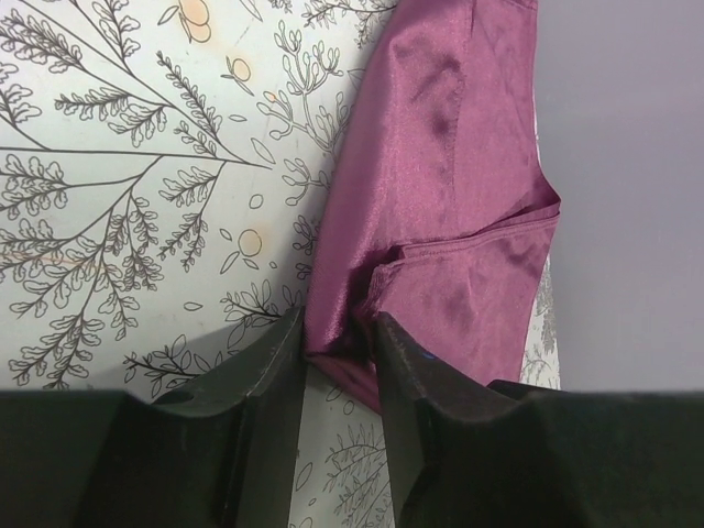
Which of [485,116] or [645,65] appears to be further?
[645,65]

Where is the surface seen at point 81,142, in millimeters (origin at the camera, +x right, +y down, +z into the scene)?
(-62, -30, 101)

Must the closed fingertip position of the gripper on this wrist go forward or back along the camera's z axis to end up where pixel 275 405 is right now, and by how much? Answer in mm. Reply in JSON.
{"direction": "back", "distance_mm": 66}

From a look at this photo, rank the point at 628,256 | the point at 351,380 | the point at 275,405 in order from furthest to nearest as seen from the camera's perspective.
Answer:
the point at 628,256, the point at 351,380, the point at 275,405

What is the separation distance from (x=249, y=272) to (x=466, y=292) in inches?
5.79

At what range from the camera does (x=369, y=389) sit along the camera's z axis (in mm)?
165

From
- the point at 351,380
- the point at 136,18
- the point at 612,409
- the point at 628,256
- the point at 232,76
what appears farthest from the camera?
the point at 628,256

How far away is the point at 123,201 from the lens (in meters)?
0.108

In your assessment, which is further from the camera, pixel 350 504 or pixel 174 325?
pixel 350 504

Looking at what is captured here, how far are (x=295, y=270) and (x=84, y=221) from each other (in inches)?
2.73

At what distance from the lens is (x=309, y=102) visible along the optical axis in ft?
0.522

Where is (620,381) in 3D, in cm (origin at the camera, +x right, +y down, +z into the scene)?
(28.3, 11.5, 43.4)

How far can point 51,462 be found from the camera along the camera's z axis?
30 millimetres

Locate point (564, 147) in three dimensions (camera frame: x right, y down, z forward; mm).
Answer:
(215, -117, 416)

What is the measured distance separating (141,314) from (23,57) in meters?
0.063

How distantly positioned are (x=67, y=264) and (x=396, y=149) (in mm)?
128

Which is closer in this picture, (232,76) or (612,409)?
(612,409)

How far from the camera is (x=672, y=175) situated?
373mm

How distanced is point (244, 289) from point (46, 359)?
5.6 cm

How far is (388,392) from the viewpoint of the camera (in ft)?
0.314

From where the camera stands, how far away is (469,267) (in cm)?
25.0

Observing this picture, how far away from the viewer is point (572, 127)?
408 millimetres

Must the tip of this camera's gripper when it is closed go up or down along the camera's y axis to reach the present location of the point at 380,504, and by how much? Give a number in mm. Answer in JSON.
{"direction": "down", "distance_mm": 88}

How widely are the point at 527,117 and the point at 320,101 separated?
25.4 cm

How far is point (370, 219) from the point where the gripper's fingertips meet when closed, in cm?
3.7

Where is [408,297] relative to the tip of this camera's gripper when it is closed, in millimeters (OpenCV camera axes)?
(31, -4, 49)

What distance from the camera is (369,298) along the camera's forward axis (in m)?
0.156
